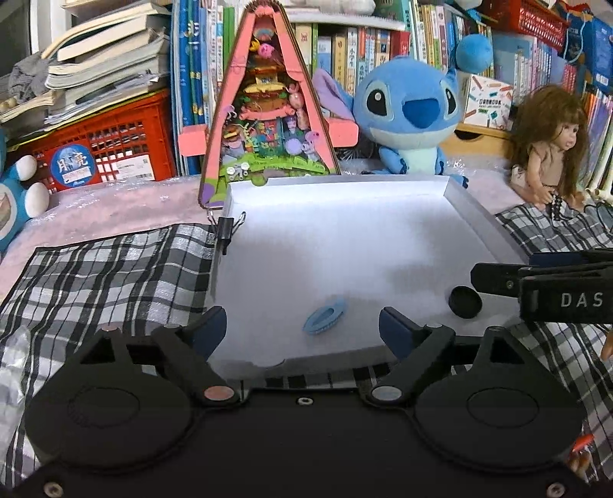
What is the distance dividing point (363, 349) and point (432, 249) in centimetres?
16.6

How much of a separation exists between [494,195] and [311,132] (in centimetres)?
32.0

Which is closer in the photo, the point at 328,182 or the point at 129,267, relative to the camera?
the point at 129,267

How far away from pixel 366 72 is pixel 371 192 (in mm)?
213

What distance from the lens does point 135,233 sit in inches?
11.61

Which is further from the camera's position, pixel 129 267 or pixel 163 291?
pixel 129 267

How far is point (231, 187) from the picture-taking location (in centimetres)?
32.9

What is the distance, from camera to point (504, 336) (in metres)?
0.076

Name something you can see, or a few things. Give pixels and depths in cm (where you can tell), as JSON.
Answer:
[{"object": "black binder clip", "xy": [226, 230], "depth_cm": 26.1}, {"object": "blue oval clip", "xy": [324, 315], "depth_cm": 21.4}, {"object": "doll", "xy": [547, 146]}, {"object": "pink triangular toy house", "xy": [267, 115], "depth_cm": 30.2}, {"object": "blue plush", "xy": [410, 115], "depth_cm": 29.8}, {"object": "plaid cloth", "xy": [95, 276], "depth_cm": 24.2}]

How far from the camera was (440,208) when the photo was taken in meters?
0.345

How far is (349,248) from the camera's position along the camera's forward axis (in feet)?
0.926

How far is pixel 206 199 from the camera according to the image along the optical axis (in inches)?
13.30

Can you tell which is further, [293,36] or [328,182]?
[328,182]

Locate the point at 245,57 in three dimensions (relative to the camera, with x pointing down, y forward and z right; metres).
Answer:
(-0.184, 0.240, -0.060)

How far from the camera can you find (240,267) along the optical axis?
257 millimetres

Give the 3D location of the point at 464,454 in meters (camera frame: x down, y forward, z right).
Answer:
(0.039, 0.035, 0.030)

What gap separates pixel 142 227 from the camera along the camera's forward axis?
0.306 meters

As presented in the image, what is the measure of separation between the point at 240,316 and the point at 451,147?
1.459 ft
